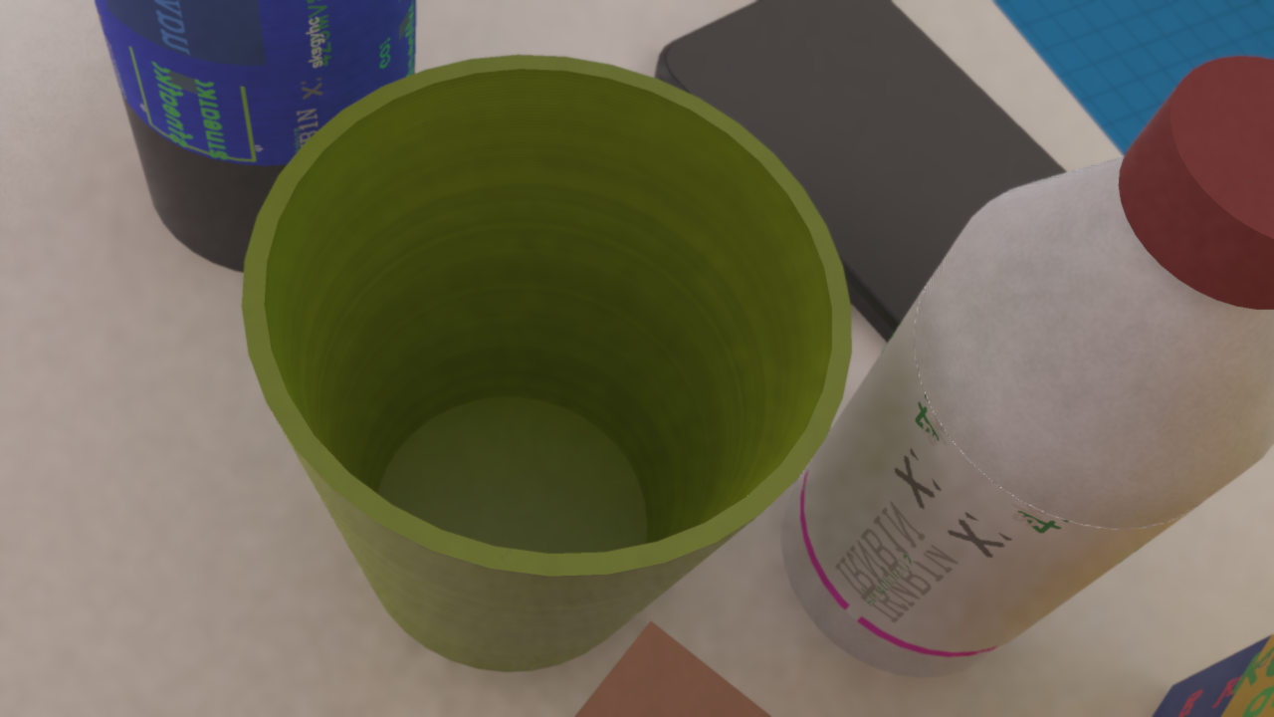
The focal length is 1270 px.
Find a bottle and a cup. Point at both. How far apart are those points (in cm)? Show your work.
Bottle: pixel (1053, 391), depth: about 17.4 cm
Cup: pixel (541, 344), depth: about 25.7 cm
Difference across the image: about 7.7 cm
Depth difference = 25.7 - 17.4 = 8.3 cm
Total distance = sqrt(difference across the image^2 + depth difference^2) = sqrt(7.7^2 + 8.3^2) = 11.3 cm
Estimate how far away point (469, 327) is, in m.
0.249
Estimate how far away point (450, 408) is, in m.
0.267
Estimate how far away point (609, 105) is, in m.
0.207
